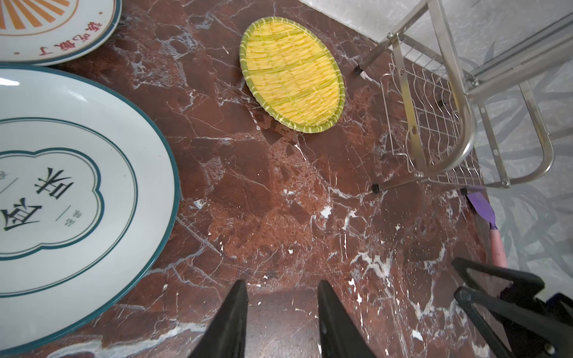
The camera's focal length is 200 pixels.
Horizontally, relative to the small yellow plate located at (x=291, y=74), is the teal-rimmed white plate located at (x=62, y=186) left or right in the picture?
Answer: Left.
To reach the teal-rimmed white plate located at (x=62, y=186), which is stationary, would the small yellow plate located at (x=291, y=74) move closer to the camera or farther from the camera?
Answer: Closer.
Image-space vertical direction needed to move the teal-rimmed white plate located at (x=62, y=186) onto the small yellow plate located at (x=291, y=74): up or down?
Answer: Up.
